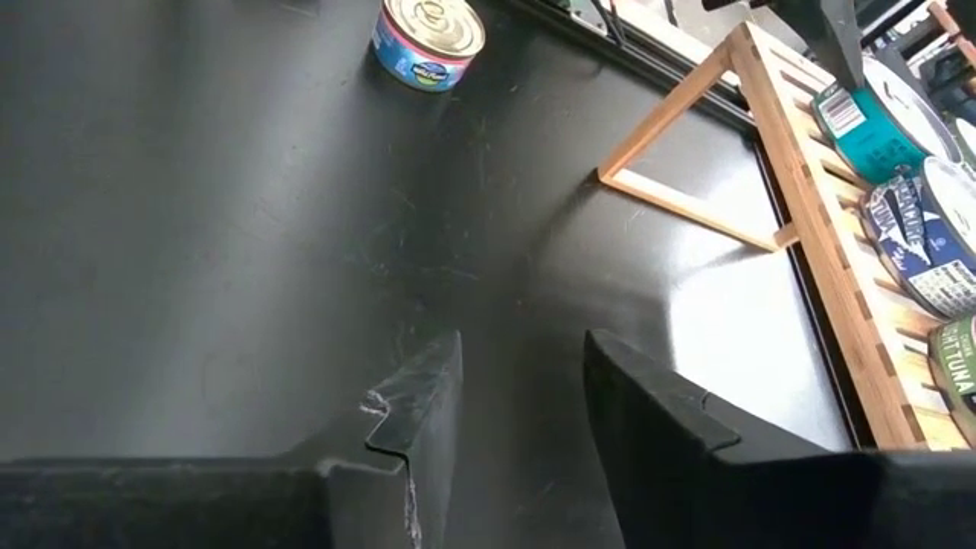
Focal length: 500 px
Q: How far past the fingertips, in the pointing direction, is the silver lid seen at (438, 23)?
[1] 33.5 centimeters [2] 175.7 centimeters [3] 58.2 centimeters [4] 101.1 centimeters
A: 1
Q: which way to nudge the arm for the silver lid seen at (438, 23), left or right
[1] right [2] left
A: 2
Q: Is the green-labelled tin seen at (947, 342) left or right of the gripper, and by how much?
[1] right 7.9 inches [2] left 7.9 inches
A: 1
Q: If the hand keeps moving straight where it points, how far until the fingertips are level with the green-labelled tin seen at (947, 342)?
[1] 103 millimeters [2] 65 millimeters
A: 1
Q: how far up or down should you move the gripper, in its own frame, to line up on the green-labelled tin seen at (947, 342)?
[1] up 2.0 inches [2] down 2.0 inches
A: 2
